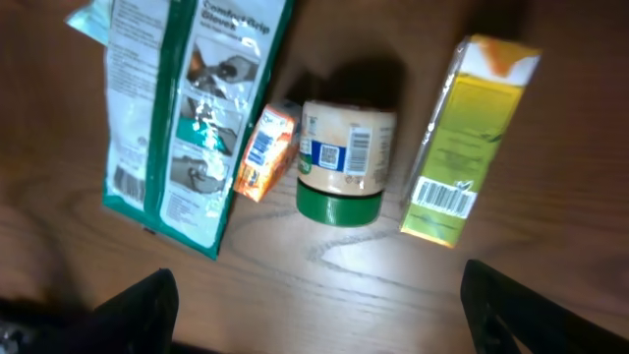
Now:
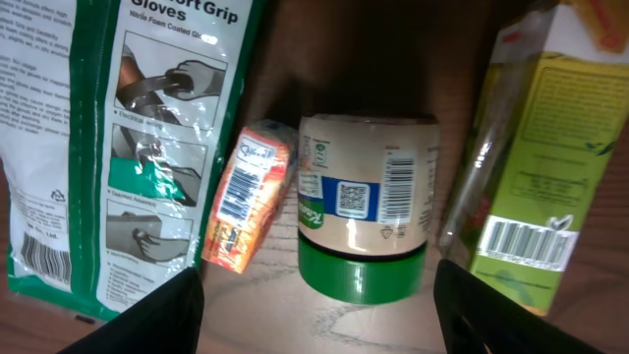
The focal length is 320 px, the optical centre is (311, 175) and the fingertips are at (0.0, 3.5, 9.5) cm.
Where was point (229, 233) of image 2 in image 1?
[252, 173]
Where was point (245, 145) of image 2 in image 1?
[266, 116]
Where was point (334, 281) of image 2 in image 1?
[316, 209]
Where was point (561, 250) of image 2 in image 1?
[464, 203]
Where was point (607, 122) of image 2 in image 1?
[495, 121]
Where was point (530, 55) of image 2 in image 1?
[454, 72]
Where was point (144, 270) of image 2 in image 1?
[193, 198]
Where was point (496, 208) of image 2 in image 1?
[425, 172]
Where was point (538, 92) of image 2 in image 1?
[453, 98]
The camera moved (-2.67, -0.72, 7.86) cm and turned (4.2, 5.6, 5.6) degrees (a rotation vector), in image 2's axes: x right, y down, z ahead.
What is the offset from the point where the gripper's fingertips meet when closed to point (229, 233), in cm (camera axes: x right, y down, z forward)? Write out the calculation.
Match in image 1: (252, 173)
Lens distortion: small
Corrected for the turn = (252, 173) rotated by (-4.2, -5.6, -5.6) degrees = (220, 204)
Shift in y = 204 − 233 = -29 px
Pixels from centre = 204 − 175 = 29 px
Depth = (focal length × move down − pixels from centre × move ahead) / shift = (320 × (-0.72) − 29 × 7.86) / (-29) = (-230.4 − 227.94) / (-29) = -458.34 / (-29) = 15.8 cm
Right of the camera = (x − centre x) × depth / focal length = (229 − 311) × 15.8 / 320 = -4.0 cm
Down from the camera = (y − centre y) × depth / focal length = (233 − 175) × 15.8 / 320 = 2.9 cm
Offset = (right, down, depth) − fingertips = (-4.0, 2.9, 15.8) − (0.0, 3.5, 9.5) = (-4.0, -0.6, 6.3) cm
If I closed now, would that point be between the fingertips? no
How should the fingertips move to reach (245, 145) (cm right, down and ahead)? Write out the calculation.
Match in image 1: (266, 116)
Lens distortion: small
Corrected for the turn = (266, 116) rotated by (-4.2, -5.6, -5.6) degrees = (230, 145)
Shift in x = 230 − 245 = -15 px
Pixels from centre = 230 − 311 = -81 px
Depth = (focal length × move right − pixels from centre × move ahead) / shift = (320 × (-2.67) − (-81) × 7.86) / (-15) = (-854.4 − (-636.66)) / (-15) = -217.74 / (-15) = 14.5 cm
Right of the camera = (x − centre x) × depth / focal length = (245 − 311) × 14.5 / 320 = -3.0 cm
Down from the camera = (y − centre y) × depth / focal length = (145 − 175) × 14.5 / 320 = -1.4 cm
Offset = (right, down, depth) − fingertips = (-3.0, -1.4, 14.5) − (0.0, 3.5, 9.5) = (-3.0, -4.9, 5.0) cm
If I closed now, would that point be between the fingertips? no
